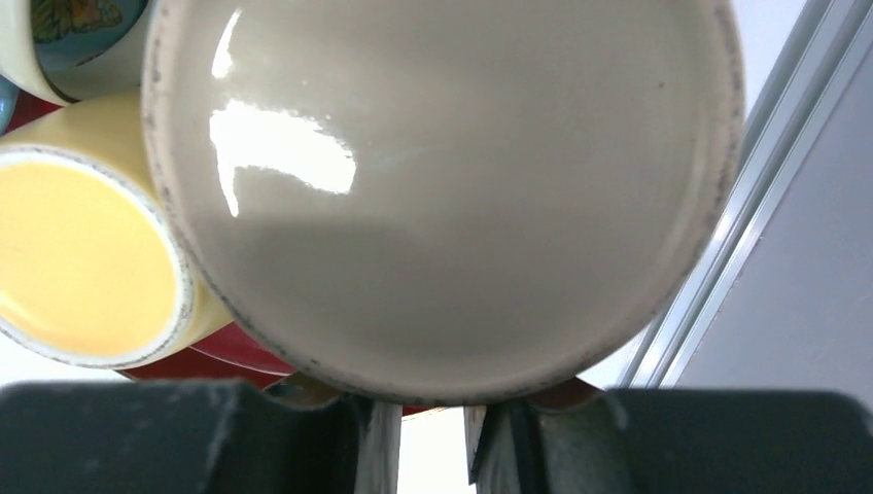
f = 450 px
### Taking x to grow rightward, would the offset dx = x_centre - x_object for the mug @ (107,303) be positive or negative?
positive

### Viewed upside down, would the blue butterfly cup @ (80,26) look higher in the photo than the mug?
no

